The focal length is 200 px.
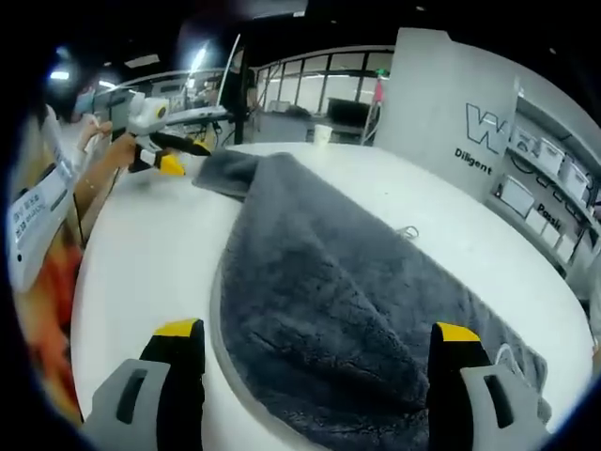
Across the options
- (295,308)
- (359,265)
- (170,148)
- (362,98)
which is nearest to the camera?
(295,308)

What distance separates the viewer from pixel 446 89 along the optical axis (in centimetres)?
154.1

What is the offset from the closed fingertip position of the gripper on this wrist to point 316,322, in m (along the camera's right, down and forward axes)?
(-0.007, 0.015, 0.020)

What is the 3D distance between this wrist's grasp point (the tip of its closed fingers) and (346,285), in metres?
0.063

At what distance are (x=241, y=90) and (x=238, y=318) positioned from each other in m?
0.750

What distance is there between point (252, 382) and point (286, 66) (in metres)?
6.185

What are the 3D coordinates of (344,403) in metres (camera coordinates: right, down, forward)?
(0.022, 0.113, 0.096)

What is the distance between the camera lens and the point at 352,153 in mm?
747

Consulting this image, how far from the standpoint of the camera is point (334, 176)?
1.513 feet

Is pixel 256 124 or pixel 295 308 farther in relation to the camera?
pixel 256 124

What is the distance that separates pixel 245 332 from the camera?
0.441 ft

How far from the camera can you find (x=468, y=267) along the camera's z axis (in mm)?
251

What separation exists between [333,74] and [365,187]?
4412 millimetres

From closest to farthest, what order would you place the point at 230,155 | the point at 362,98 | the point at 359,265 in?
the point at 359,265 < the point at 230,155 < the point at 362,98

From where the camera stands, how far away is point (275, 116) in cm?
222.4

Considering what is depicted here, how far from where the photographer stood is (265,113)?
2335 millimetres

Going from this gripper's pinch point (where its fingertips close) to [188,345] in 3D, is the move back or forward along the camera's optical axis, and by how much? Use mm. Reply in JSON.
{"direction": "back", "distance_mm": 59}

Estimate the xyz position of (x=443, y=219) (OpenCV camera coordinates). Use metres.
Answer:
(0.306, -0.034, 0.385)

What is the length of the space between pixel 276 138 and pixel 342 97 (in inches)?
85.46

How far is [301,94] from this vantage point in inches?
161.92

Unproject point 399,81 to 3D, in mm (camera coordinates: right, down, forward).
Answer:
(1187, -2050, 1885)

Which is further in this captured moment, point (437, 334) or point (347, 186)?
point (347, 186)

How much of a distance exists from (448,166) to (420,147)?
17.65 inches

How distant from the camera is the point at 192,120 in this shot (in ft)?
1.404

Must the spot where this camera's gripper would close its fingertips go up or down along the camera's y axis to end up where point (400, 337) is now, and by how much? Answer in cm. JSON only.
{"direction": "down", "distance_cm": 3.6}

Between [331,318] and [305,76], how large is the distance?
5424 mm
